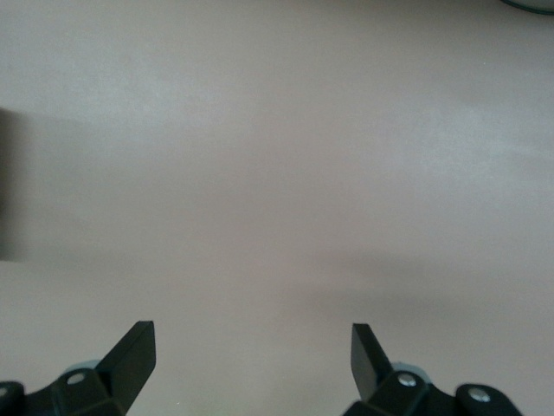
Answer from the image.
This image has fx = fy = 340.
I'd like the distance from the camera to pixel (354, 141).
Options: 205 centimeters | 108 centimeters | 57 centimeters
57 centimeters
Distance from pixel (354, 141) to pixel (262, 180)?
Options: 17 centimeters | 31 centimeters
17 centimeters
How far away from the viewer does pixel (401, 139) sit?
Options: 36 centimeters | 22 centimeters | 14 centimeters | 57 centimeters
57 centimeters
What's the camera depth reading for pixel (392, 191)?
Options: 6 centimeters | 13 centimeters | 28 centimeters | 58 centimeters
58 centimeters
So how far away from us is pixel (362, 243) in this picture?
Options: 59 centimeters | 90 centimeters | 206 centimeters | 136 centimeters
59 centimeters
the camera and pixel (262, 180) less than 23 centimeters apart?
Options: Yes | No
No
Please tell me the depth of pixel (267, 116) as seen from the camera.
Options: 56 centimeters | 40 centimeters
56 centimeters
